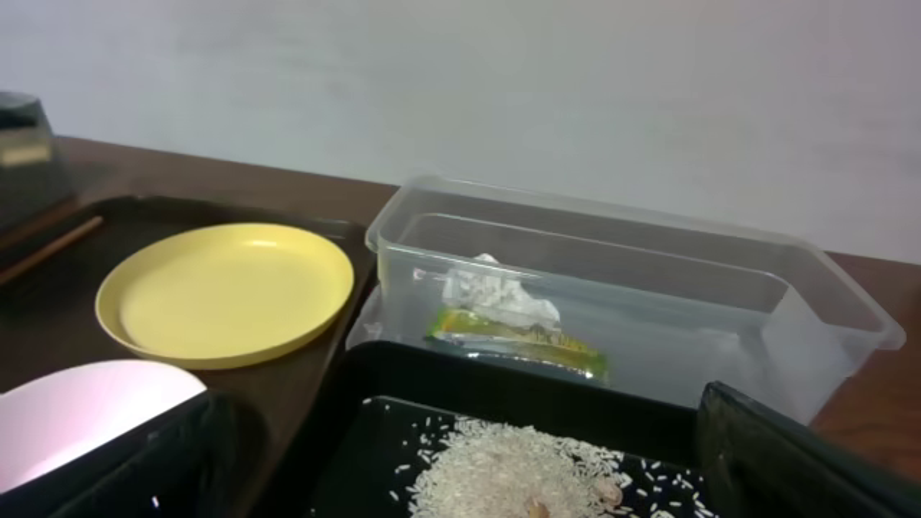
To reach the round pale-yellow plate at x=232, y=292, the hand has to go left.
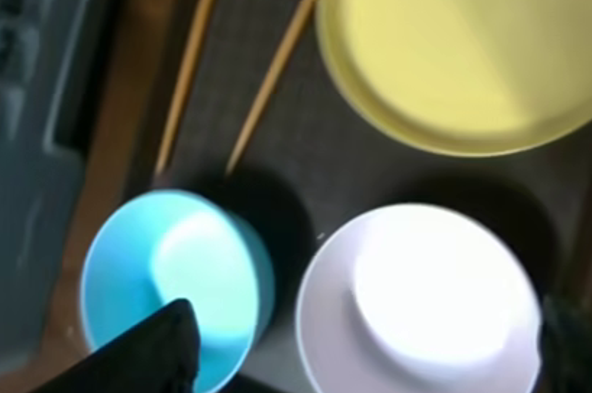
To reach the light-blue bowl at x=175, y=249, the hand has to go left.
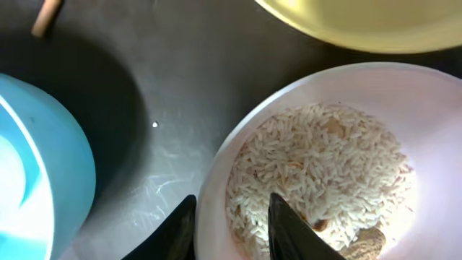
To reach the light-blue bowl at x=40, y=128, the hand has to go left.
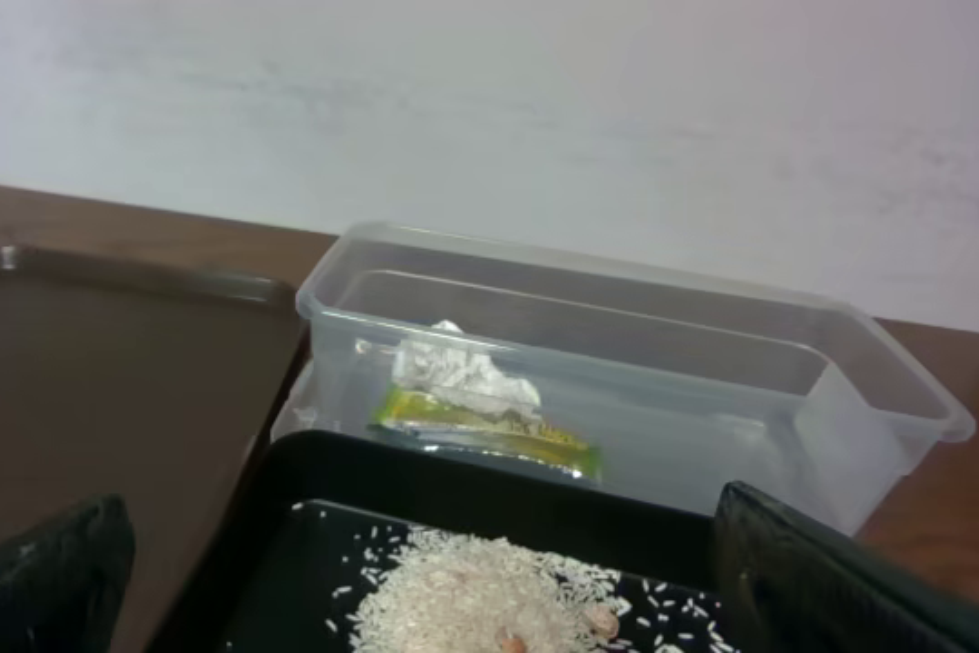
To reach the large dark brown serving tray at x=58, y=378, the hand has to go left.
